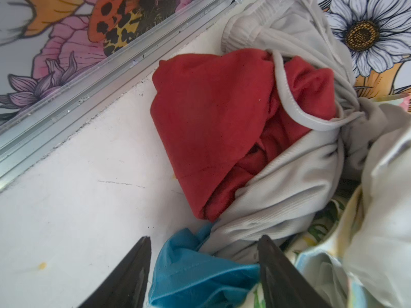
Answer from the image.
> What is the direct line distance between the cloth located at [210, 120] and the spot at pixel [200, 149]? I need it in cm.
2.2
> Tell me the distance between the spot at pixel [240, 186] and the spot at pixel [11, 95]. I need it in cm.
20.5
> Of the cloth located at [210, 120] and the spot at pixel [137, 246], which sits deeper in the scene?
cloth located at [210, 120]
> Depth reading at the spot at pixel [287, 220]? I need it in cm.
13.6
